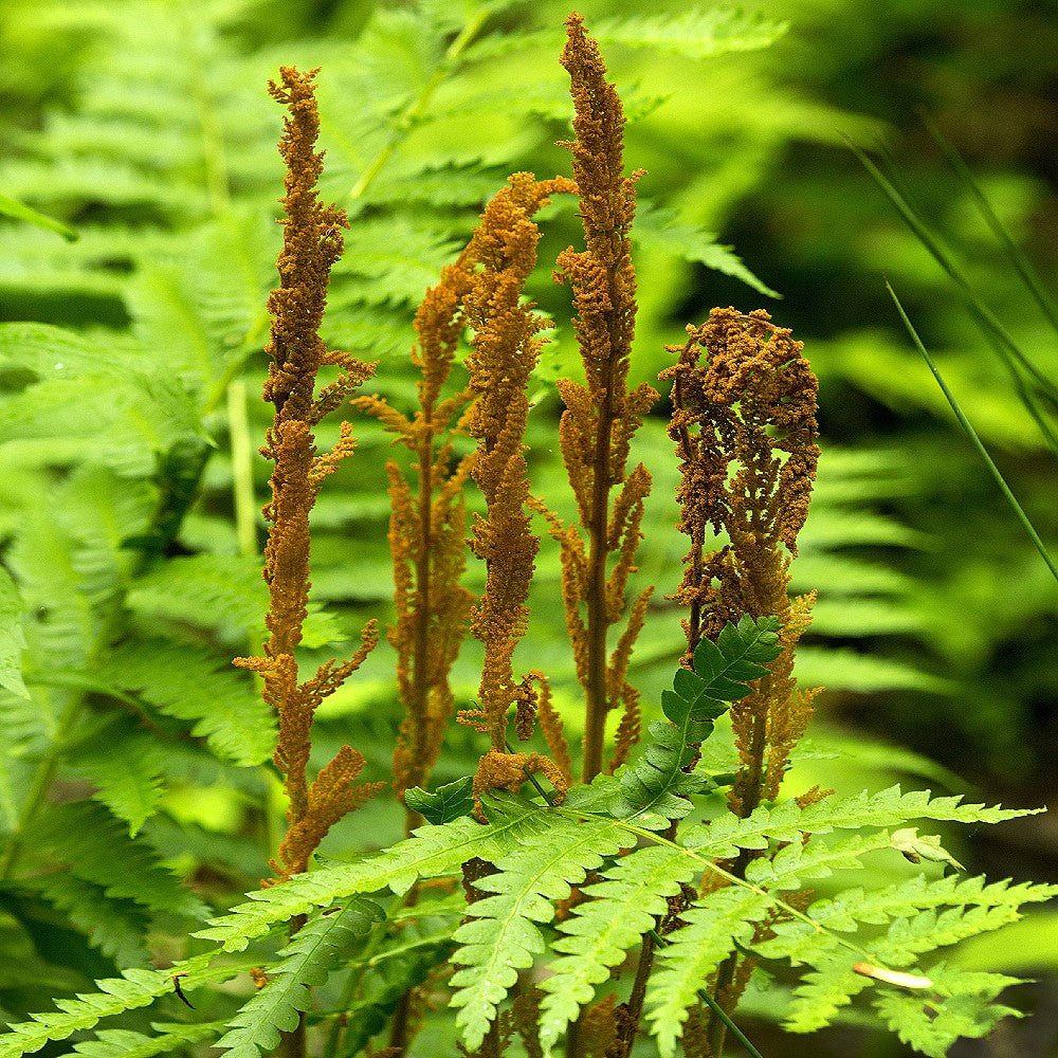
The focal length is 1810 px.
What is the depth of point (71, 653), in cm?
66.4
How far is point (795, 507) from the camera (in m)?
0.462
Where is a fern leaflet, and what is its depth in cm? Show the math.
Location: (376, 871)
Edge pixels: (195, 934), (537, 814)
Size in the image = sqrt((537 - 195)^2 + (934 - 814)^2) = 362 px
Actual size ≈ 9.0 cm
Depth = focal length * actual size / size in the image = 1810 * 9.0 / 362 = 45.0 cm
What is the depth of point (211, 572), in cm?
63.6
